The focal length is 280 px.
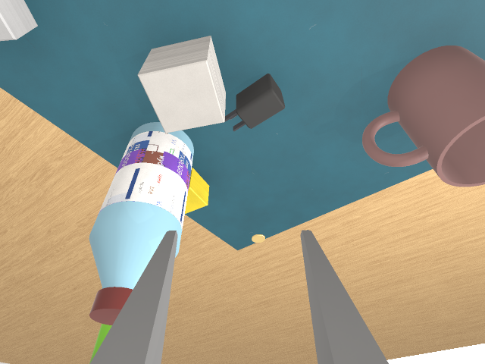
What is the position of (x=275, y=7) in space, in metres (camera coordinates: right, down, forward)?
(0.024, -0.127, 0.204)

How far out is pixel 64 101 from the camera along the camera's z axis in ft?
0.83

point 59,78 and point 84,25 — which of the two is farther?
point 59,78

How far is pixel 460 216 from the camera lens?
1494 mm

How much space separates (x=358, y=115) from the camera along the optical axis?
270 millimetres

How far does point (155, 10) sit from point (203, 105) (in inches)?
3.01

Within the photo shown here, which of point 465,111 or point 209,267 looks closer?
point 465,111

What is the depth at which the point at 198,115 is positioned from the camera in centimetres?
21.0

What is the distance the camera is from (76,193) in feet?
4.25

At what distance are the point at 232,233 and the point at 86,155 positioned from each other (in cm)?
97.5

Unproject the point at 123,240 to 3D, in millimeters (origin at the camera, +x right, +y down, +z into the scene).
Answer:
(-78, 38, 184)

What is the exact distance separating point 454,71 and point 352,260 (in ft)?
5.90

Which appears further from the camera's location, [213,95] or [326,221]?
[326,221]

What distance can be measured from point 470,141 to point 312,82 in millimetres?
141

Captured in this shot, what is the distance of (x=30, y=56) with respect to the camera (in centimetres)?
22.4

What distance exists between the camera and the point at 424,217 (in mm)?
1490

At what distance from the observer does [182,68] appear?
0.607 feet
